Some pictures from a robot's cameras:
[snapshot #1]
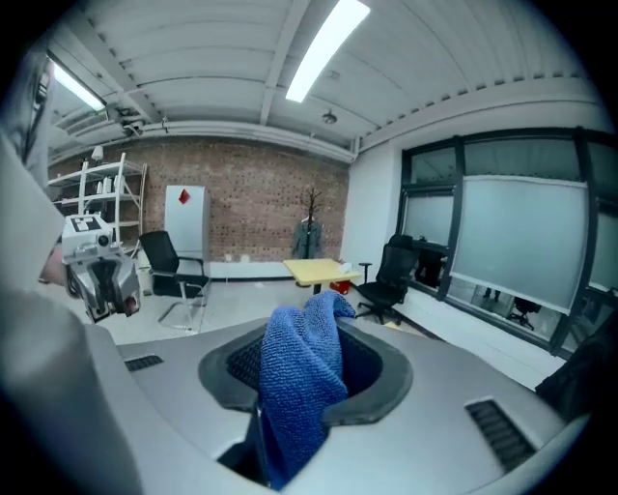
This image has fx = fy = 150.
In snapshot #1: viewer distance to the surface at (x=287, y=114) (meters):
1.94
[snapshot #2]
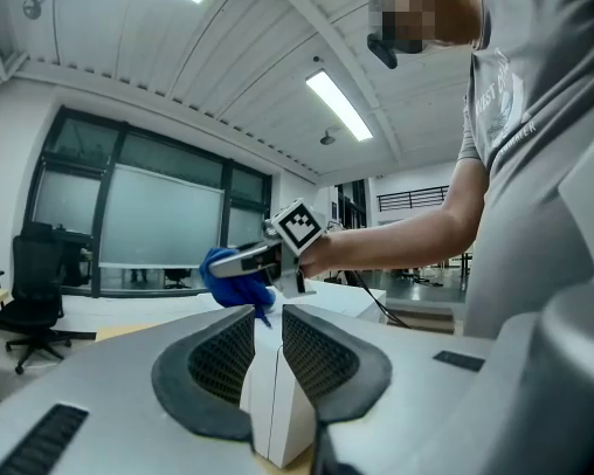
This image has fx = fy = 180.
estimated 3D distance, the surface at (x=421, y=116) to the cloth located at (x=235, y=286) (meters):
3.05
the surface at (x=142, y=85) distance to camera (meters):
1.16
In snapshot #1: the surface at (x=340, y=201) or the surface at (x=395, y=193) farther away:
surface at (x=340, y=201)
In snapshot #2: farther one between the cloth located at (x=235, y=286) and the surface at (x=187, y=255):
surface at (x=187, y=255)
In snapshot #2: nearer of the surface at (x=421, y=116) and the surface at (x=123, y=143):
surface at (x=123, y=143)
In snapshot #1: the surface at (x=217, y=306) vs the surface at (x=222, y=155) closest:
surface at (x=217, y=306)
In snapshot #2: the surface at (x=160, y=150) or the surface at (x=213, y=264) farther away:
surface at (x=160, y=150)
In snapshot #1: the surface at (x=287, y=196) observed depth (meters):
2.66
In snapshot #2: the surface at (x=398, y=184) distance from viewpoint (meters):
7.69
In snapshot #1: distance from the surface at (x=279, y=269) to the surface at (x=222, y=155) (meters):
2.35
